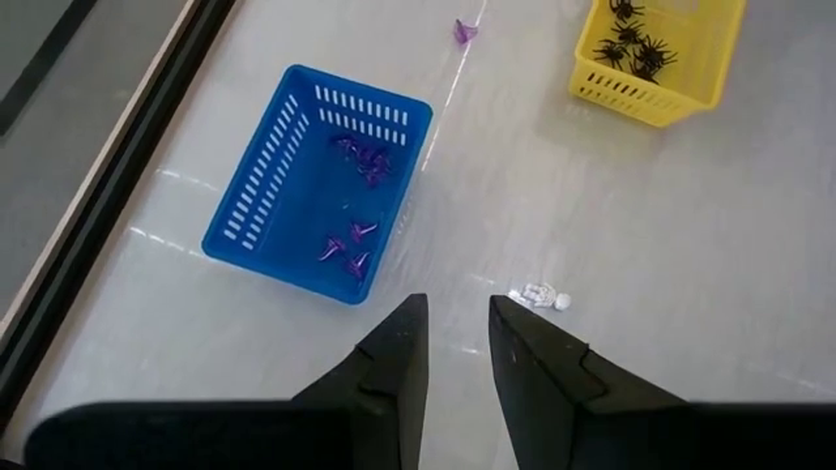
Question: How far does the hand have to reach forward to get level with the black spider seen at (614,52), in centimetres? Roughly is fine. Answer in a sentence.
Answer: Counting only the direction the gripper points, the black spider seen at (614,52) is ahead of the jaw tips by 33 cm.

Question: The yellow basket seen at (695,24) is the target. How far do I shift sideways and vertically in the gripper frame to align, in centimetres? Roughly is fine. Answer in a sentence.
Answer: Aligning the claw with the yellow basket seen at (695,24) in the tool frame takes 24 cm right and 11 cm up.

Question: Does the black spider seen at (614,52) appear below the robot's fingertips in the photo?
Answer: No.

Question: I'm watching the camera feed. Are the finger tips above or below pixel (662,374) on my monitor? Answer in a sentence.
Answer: In the photo, the finger tips are above pixel (662,374).

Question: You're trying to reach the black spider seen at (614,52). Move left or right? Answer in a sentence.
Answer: Relative to the gripper, the black spider seen at (614,52) is on the right.

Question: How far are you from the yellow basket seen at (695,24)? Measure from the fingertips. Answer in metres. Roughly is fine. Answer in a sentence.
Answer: The distance from the fingertips to the yellow basket seen at (695,24) is 0.43 m.

